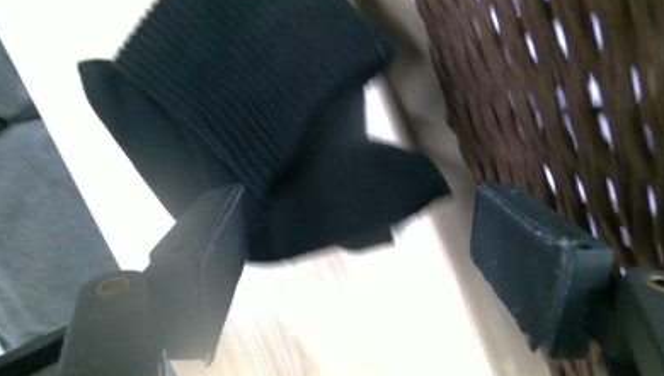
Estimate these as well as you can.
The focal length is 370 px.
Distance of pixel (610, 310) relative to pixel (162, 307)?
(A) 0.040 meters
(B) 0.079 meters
B
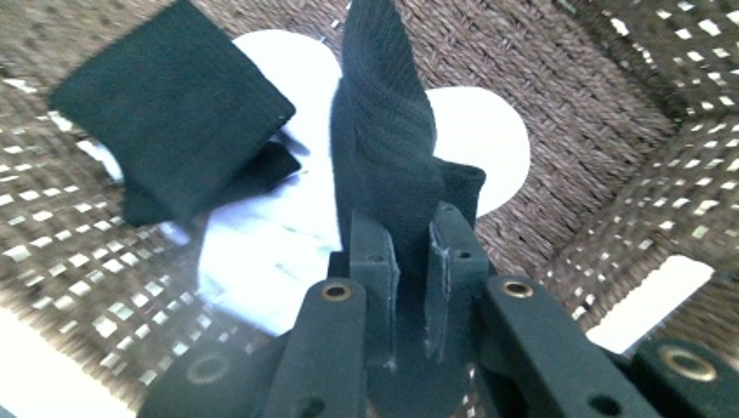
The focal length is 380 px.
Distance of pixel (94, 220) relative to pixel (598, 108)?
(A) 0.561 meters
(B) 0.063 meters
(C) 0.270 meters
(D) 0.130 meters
C
